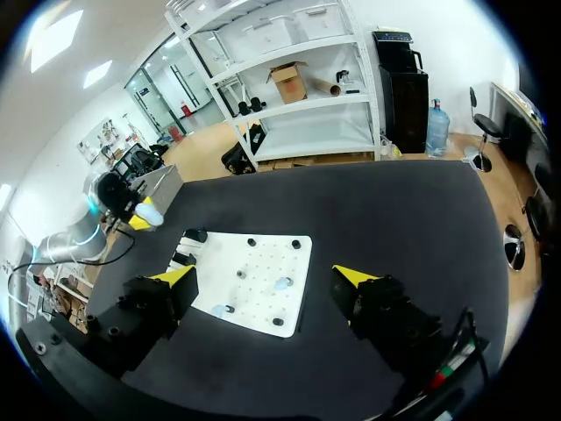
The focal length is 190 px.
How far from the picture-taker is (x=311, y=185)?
367 millimetres

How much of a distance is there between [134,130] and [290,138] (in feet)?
12.441

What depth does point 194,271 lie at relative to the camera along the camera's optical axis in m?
0.101

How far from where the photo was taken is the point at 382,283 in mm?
67

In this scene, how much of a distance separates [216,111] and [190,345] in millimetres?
4152

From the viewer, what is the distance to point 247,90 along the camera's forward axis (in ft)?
5.164

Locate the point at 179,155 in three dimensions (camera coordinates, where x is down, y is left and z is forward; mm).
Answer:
(-933, 1723, 3156)

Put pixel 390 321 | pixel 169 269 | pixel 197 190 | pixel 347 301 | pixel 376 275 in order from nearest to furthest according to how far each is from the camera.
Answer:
pixel 390 321 < pixel 347 301 < pixel 376 275 < pixel 169 269 < pixel 197 190

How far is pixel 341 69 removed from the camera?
1177mm

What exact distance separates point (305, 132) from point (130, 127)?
395.3cm

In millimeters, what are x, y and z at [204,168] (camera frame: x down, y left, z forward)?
(-468, 851, 2297)

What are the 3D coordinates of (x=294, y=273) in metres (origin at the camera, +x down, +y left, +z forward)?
(0.101, -0.036, 0.258)

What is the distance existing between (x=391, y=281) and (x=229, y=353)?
0.260 metres

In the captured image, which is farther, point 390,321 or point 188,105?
point 188,105

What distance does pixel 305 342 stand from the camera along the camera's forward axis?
0.189 meters

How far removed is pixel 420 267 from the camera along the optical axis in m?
0.185

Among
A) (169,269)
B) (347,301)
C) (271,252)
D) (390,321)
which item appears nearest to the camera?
(390,321)

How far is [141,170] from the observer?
222.4 cm

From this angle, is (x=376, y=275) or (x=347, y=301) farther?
(x=376, y=275)

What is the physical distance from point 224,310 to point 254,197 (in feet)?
0.794

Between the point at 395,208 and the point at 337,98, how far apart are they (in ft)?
3.514

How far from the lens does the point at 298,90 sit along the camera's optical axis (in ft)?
3.640
